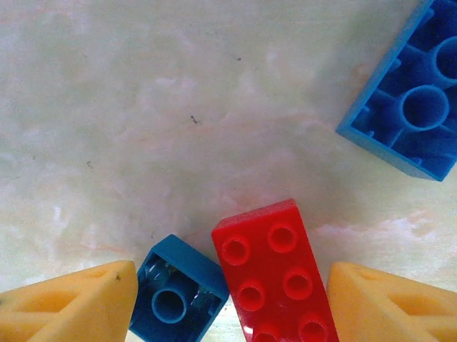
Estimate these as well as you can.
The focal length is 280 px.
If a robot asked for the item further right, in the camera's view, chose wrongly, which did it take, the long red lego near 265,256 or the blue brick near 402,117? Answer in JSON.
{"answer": "the long red lego"}
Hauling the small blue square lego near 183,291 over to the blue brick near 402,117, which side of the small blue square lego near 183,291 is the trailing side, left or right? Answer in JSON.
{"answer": "left"}
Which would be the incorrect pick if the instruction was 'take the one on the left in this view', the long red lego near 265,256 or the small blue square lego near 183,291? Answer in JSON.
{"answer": "the long red lego"}
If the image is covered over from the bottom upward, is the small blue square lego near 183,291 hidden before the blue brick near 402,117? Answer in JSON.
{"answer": "yes"}
